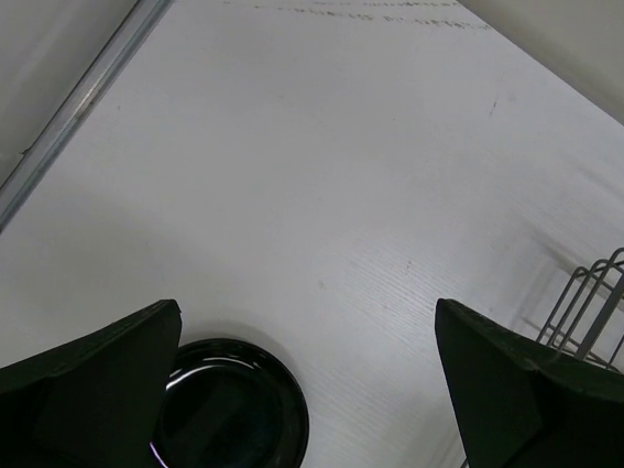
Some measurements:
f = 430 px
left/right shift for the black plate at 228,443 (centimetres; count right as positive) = -7.3
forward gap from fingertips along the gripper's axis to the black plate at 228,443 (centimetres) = 2.8
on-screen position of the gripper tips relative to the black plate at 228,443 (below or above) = above
